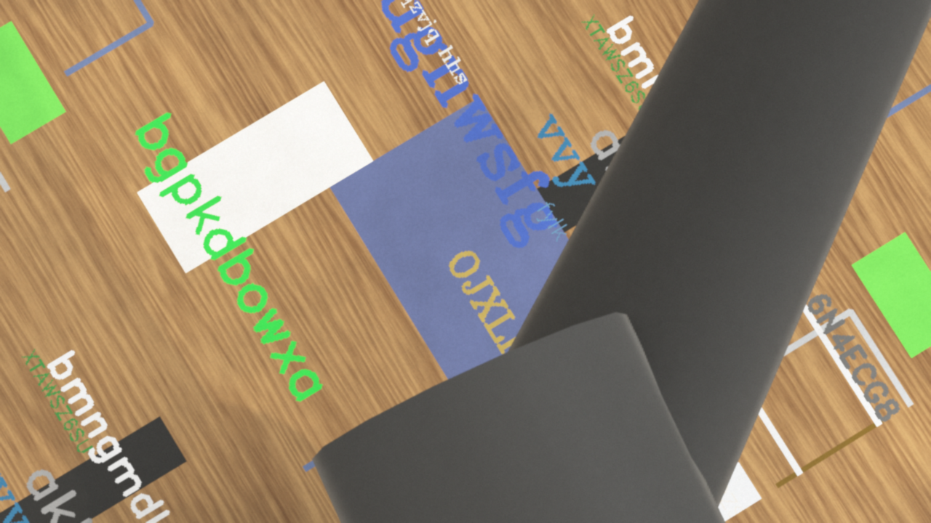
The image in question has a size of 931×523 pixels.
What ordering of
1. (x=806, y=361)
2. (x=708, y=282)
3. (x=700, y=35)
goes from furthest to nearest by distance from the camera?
(x=806, y=361) → (x=700, y=35) → (x=708, y=282)

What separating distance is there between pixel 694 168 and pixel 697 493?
7.5 centimetres

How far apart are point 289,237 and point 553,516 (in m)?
0.391

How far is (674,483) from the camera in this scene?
410 millimetres

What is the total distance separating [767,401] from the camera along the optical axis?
77.3cm

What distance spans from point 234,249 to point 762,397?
13.72 inches

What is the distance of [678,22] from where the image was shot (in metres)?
0.791

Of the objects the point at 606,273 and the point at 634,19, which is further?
the point at 634,19

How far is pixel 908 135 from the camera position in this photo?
786mm

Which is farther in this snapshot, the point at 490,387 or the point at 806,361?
the point at 806,361

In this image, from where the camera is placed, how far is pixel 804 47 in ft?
1.608

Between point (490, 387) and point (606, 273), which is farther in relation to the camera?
point (606, 273)

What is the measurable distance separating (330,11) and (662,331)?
0.376m

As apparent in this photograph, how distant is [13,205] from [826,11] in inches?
13.98

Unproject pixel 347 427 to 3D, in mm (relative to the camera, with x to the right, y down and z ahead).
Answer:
(-36, 51, 771)

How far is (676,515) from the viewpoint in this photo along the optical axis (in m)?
0.406

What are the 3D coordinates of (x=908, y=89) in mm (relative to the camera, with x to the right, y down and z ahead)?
(140, -54, 788)

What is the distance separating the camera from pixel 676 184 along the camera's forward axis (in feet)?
1.510

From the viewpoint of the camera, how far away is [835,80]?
0.489 metres

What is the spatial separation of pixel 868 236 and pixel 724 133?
0.322 metres

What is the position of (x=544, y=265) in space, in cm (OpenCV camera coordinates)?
(2.5, 0.1, 77.9)

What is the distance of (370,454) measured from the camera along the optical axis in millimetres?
407

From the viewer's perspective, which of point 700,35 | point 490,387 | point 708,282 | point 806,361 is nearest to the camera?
point 490,387
